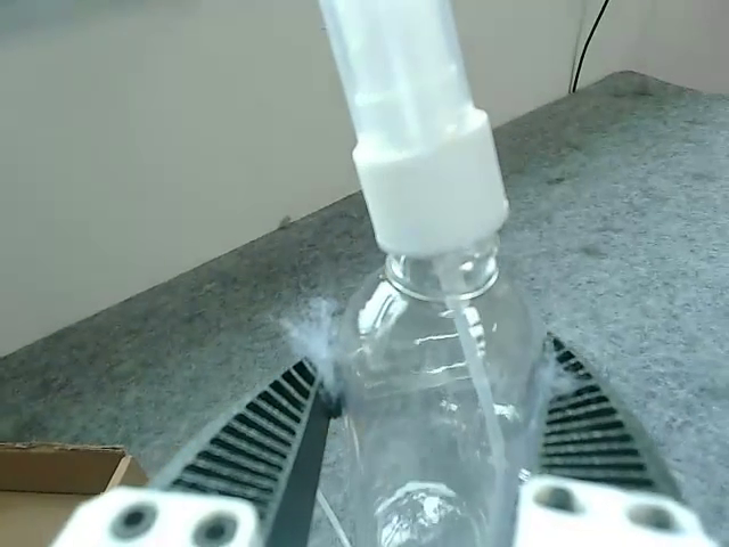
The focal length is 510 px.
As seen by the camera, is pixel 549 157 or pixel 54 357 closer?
pixel 54 357

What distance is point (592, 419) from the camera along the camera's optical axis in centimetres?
9.3

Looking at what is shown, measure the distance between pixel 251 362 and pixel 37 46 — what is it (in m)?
0.245

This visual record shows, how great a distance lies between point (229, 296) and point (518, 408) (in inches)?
13.44

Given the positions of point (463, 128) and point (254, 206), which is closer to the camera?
point (463, 128)

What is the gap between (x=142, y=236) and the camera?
42.0cm

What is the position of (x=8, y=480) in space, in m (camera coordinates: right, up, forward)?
(-0.203, -0.119, 0.292)

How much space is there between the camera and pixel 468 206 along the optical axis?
0.093m

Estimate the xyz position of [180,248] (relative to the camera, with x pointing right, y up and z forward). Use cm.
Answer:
(-15.8, 2.0, 44.2)

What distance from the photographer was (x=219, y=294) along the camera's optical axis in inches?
16.62

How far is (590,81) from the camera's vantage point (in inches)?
24.90

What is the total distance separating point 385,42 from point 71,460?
28.1 centimetres

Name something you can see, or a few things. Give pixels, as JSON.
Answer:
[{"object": "bottle", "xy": [439, 400]}]

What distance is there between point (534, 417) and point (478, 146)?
0.173 feet

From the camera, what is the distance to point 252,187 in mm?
452

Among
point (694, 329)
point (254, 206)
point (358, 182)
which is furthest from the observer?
point (358, 182)

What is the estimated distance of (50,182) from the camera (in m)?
0.365

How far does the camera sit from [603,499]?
0.245 ft
